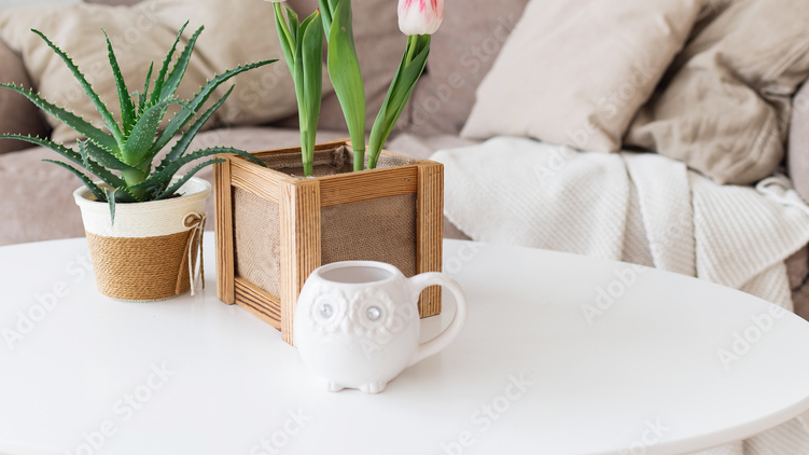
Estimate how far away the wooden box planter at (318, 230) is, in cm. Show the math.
Edge pixels: (215, 242), (442, 242)
Real size ~ 22.5 cm
Apparent size = 442 - 215 = 227 px
Focal length ~ 900 px
Depth = focal length * real size / apparent size = 900 * 22.5 / 227 = 89.2 cm
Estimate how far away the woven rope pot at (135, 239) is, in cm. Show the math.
Edge pixels: (73, 191), (211, 191)
Real size ~ 14.7 cm
Apparent size = 211 - 73 = 138 px
Depth = focal length * real size / apparent size = 900 * 14.7 / 138 = 95.9 cm
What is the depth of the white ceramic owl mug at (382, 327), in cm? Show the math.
Edge pixels: (292, 323), (465, 323)
Real size ~ 13.9 cm
Apparent size = 465 - 292 = 173 px
Depth = focal length * real size / apparent size = 900 * 13.9 / 173 = 72.3 cm
